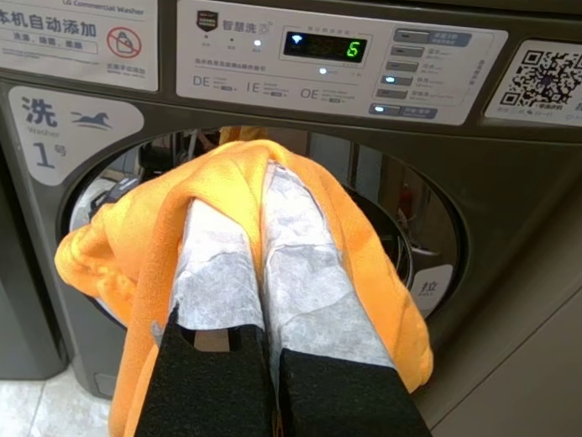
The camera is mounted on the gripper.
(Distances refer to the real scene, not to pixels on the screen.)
What distance separates the point at (175, 10) from the point at (364, 6)? The point at (175, 10) and the point at (364, 6) are 0.159 metres apart.
In terms of distance from the camera, does the point at (477, 284) exceed the point at (25, 365)? No.
The point at (138, 60) is how far from the camera? The distance from the camera to the point at (138, 60) is 0.500 metres.
Of the two, the point at (175, 10) and the point at (526, 239), which one is farther back? Checking the point at (175, 10) against the point at (526, 239), the farther from the camera turns out to be the point at (526, 239).
What's the distance to the point at (364, 6) from the camera position? The point at (364, 6) has a depth from the camera of 0.461 metres.
Check: the point at (516, 385) nearer than 0.5 metres to camera? No.
